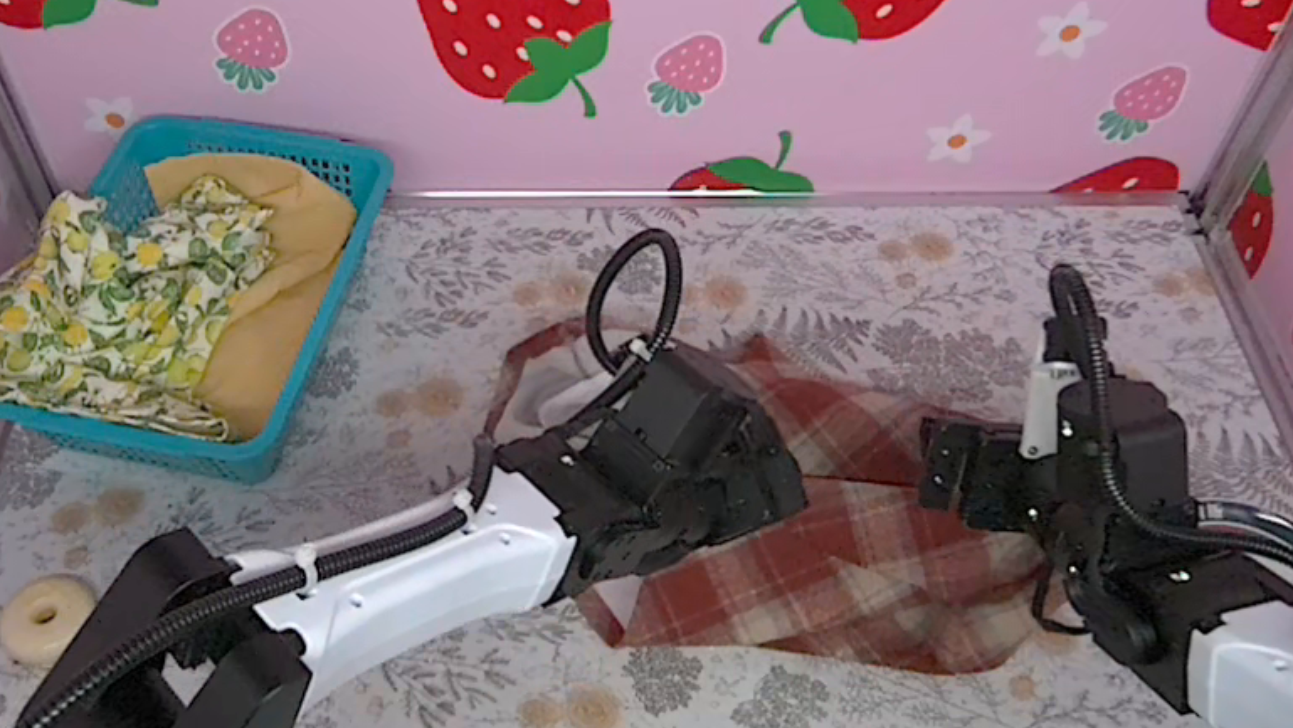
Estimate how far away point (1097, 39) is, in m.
1.137
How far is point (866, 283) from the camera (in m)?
1.187
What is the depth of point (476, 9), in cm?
111.3
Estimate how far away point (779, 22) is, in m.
1.123
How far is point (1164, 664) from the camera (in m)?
0.626
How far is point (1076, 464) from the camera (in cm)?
68.3
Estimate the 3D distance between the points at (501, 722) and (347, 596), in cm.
42.9
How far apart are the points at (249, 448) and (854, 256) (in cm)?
61.1
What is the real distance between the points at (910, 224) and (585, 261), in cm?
32.9
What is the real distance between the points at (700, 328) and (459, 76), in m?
0.331
